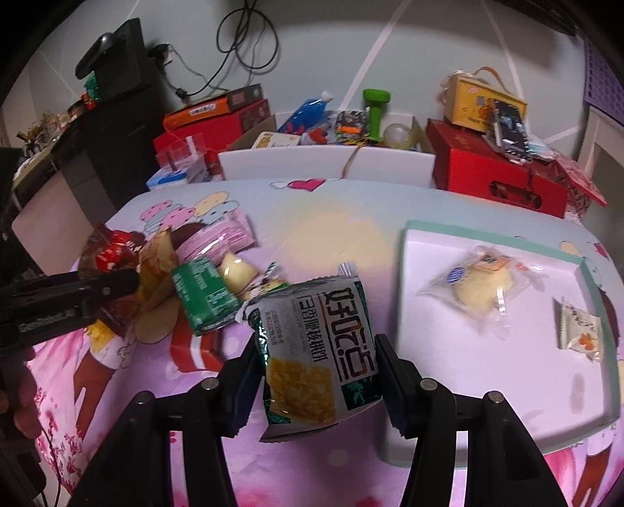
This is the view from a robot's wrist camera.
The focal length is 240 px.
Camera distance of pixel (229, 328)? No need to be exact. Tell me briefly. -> It's 8 inches away.
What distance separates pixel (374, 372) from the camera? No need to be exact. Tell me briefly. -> Roughly 4 inches from the viewpoint.
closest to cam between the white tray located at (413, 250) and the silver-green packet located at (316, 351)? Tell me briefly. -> The silver-green packet is closer to the camera.
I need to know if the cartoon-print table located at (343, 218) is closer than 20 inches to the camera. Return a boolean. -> True
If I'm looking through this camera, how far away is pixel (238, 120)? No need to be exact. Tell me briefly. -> I'd estimate 18 inches.
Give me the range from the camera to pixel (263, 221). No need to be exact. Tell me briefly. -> Maybe 12 inches.
